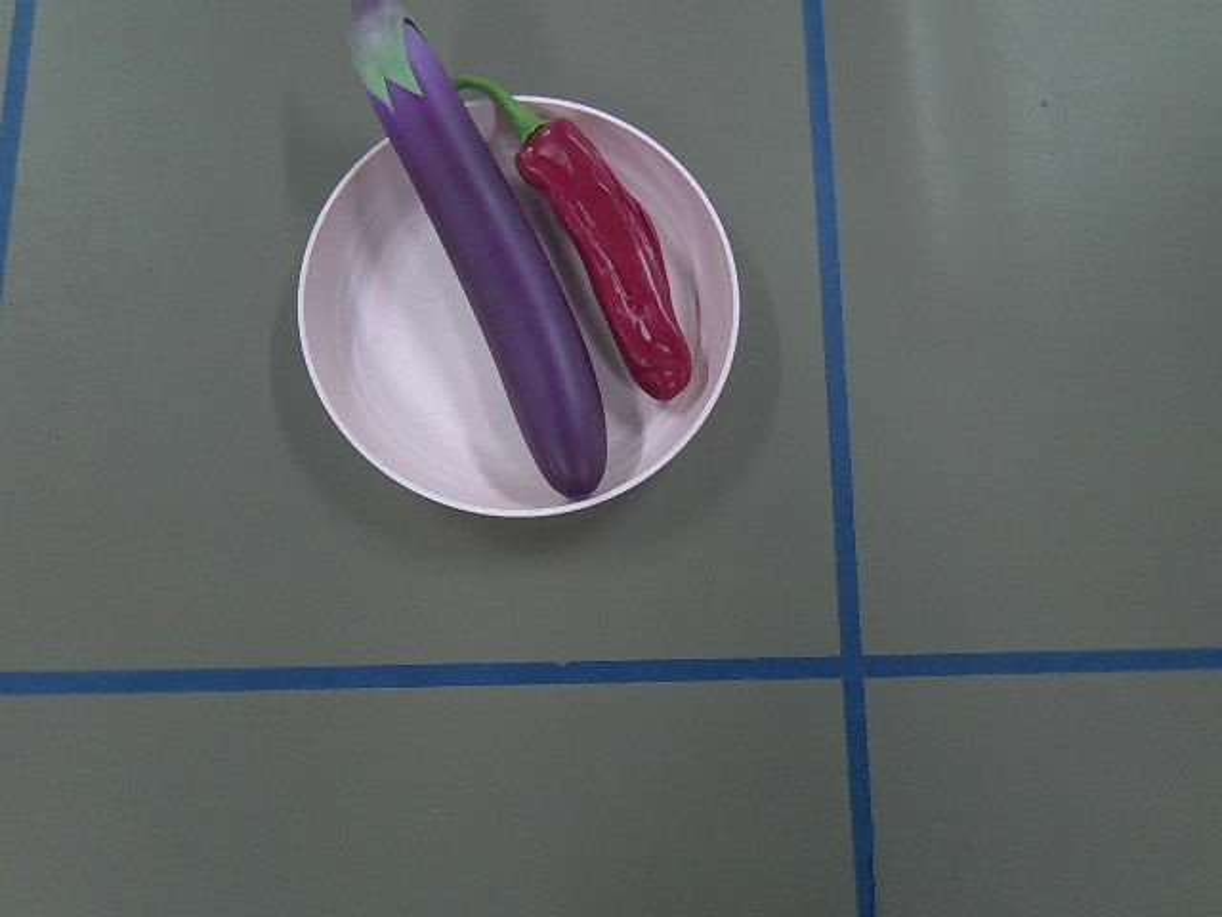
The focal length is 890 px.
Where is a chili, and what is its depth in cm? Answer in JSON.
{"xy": [611, 258], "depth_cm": 40.0}
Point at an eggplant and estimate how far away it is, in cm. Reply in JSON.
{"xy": [506, 287], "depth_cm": 38.6}
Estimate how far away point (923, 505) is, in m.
0.423
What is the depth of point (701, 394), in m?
0.407
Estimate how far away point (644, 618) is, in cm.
40.9
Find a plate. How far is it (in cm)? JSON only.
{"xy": [411, 383], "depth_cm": 41.6}
